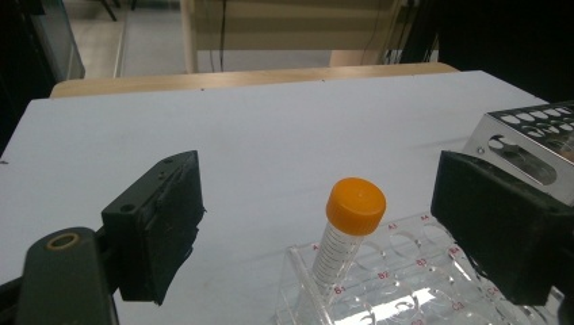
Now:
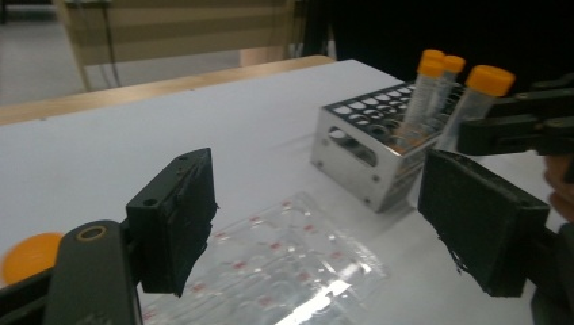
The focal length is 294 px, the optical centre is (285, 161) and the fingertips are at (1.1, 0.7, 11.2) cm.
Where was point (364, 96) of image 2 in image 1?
[531, 109]
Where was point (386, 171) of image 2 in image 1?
[567, 190]
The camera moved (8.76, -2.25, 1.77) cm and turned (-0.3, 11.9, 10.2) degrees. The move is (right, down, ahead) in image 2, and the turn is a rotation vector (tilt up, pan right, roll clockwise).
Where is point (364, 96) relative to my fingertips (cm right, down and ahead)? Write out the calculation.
Same point in image 1: (531, 109)
Lens distortion: small
Corrected for the turn = (531, 109) rotated by (0.3, -11.9, -10.2) degrees = (431, 82)
Shift in x = 431 − 364 = 67 px
Pixels from centre = 431 − 285 = 146 px
Depth = (focal length × move right − pixels from centre × move ahead) ÷ shift = (294 × 8.76 − 146 × 1.77) ÷ 67 = (2575.44 − 258.42) ÷ 67 = 2317.02 ÷ 67 = 34.6 cm
Right of the camera = (x − centre x) × depth ÷ focal length = (364 − 285) × 34.6 ÷ 294 = 9.3 cm
Down from the camera = (y − centre y) × depth ÷ focal length = (96 − 161) × 34.6 ÷ 294 = -7.6 cm
From the fingertips = (right, down, depth) − fingertips = (9.3, -7.6, 34.6) − (1.1, 0.7, 11.2) = (8.2, -8.3, 23.4) cm
Between the fingers? no
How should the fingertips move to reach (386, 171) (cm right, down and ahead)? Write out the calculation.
Same point in image 1: (567, 190)
Lens distortion: small
Corrected for the turn = (567, 190) rotated by (0.3, -11.9, -10.2) degrees = (469, 146)
Shift in x = 469 − 386 = 83 px
Pixels from centre = 469 − 285 = 184 px
Depth = (focal length × move right − pixels from centre × move ahead) ÷ shift = (294 × 8.76 − 184 × 1.77) ÷ 83 = (2575.44 − 325.68) ÷ 83 = 2249.76 ÷ 83 = 27.1 cm
Right of the camera = (x − centre x) × depth ÷ focal length = (386 − 285) × 27.1 ÷ 294 = 9.3 cm
Down from the camera = (y − centre y) × depth ÷ focal length = (171 − 161) × 27.1 ÷ 294 = 0.9 cm
From the fingertips = (right, down, depth) − fingertips = (9.3, 0.9, 27.1) − (1.1, 0.7, 11.2) = (8.2, 0.2, 15.9) cm
Between the fingers? no
